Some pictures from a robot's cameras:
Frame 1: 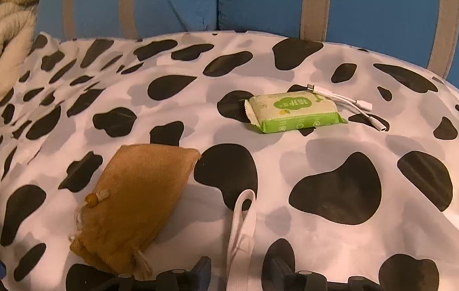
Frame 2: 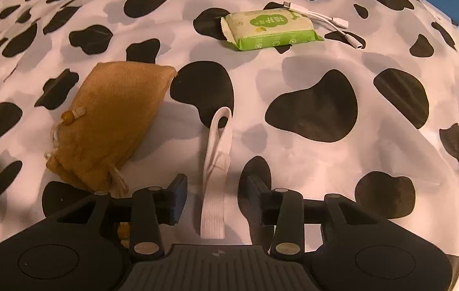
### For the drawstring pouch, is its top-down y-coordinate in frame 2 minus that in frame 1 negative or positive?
negative

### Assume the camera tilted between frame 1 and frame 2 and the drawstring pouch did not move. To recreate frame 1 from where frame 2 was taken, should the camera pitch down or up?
up

